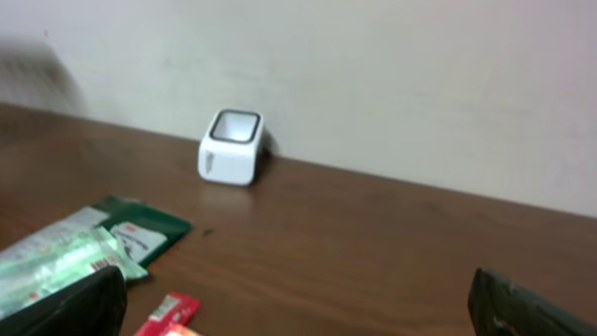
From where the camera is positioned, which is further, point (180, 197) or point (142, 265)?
point (180, 197)

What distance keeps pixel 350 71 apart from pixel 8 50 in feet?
2.372

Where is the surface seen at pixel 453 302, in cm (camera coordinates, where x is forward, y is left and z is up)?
(35.7, -16.2, -14.1)

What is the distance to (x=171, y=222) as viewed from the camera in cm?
41.2

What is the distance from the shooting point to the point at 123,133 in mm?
673

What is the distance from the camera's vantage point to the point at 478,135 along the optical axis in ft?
1.813

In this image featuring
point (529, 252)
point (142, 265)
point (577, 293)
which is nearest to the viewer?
point (142, 265)

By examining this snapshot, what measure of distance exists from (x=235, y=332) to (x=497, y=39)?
51.6 cm

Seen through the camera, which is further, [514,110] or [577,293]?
[514,110]

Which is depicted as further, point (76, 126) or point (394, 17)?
point (76, 126)

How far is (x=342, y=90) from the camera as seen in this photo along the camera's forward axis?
1.894ft

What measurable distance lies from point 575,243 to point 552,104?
0.669 ft

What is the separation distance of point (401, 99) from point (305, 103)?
6.34 inches

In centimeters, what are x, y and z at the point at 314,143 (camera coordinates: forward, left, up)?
(62.7, -2.9, 4.4)

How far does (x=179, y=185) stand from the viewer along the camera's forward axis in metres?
0.512

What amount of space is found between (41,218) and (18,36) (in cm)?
51.7

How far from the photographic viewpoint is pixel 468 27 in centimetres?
50.0

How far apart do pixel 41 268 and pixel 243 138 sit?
31.8 centimetres

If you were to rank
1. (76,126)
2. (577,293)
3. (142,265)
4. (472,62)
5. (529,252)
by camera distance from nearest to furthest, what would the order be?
1. (142,265)
2. (577,293)
3. (529,252)
4. (472,62)
5. (76,126)

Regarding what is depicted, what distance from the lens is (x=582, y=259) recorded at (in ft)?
1.481

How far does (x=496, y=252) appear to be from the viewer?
1.469 ft

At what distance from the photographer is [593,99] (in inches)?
19.52

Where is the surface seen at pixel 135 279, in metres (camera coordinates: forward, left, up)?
(0.336, 0.163, -0.112)
